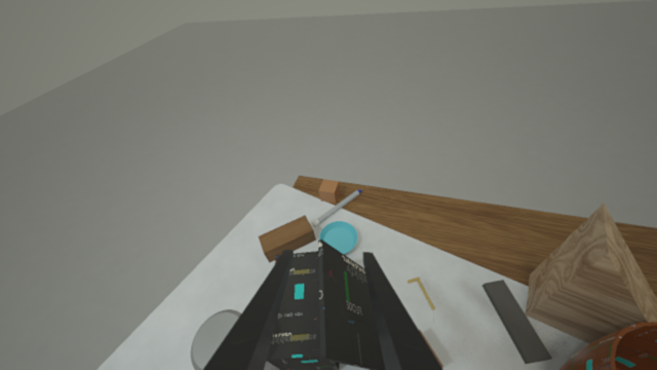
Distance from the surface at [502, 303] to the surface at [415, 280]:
10.8 cm
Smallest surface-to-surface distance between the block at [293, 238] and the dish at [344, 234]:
0.7 cm
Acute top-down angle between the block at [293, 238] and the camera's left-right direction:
26 degrees
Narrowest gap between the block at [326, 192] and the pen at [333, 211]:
0.8 cm
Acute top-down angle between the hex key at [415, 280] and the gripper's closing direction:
74 degrees
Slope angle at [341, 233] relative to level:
1 degree
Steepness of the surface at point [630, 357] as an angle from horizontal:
84 degrees
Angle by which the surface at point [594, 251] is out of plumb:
0 degrees
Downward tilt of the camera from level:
46 degrees
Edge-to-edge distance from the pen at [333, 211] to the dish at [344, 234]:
1.8 cm
